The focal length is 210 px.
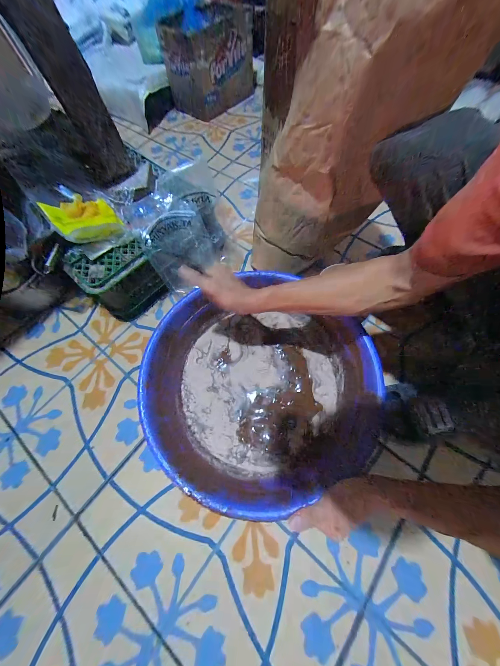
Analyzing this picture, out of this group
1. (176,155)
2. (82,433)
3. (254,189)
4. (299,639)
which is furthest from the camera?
(176,155)

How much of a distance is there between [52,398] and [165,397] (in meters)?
0.332

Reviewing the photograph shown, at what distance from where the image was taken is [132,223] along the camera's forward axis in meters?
0.513

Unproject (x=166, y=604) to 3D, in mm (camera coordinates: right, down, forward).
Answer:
(-148, 480, 377)

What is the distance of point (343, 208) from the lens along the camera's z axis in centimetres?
44.3

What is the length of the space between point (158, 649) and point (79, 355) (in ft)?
1.958

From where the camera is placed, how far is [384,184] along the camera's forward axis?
393mm

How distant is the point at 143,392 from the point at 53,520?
33.8 cm

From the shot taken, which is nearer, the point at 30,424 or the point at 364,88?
the point at 364,88

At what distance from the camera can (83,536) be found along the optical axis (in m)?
0.416

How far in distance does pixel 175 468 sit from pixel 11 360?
1.916 ft

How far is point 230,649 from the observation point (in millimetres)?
358

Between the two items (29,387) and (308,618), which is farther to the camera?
(29,387)

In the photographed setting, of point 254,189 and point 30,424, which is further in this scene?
point 254,189

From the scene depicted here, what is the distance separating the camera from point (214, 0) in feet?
3.339

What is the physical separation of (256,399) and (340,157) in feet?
1.533

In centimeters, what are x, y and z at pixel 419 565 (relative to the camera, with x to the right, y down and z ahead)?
(30.6, 42.0, 38.5)

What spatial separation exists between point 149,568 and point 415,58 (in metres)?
0.900

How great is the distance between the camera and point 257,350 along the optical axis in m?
0.498

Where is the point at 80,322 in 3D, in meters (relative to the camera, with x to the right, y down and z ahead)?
(-0.480, -0.030, 0.605)

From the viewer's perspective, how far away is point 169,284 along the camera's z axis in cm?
58.7

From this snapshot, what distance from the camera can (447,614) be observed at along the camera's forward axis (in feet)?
1.179

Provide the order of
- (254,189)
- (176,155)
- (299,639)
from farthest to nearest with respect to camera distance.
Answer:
(176,155)
(254,189)
(299,639)
